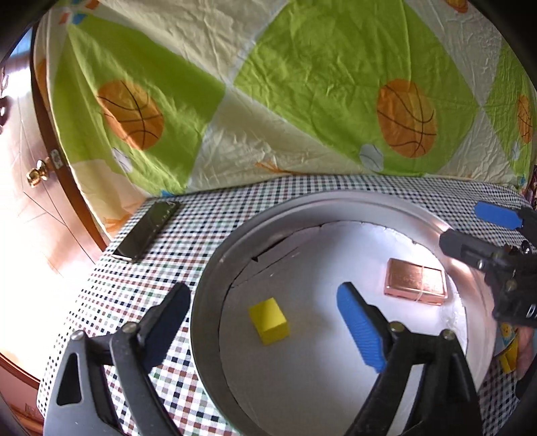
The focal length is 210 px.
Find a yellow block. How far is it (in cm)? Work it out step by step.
Pixel: (269, 321)
Endpoints: (255, 328), (283, 314)
Size in the image = √((283 − 255)² + (328 − 314)²) = 31 px
Actual size ≈ 2.5 cm
Distance = focal length × actual size ÷ size in the image = 210 × 2.5 ÷ 31 = 16.9 cm
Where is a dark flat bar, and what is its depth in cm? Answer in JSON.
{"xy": [147, 231], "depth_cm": 32.5}
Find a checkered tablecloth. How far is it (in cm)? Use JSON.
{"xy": [141, 288], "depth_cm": 23.9}
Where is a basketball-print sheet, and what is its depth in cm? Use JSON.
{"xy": [302, 100], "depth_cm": 28.1}
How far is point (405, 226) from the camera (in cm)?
21.3
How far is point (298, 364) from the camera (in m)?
0.147
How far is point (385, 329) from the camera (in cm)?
6.6
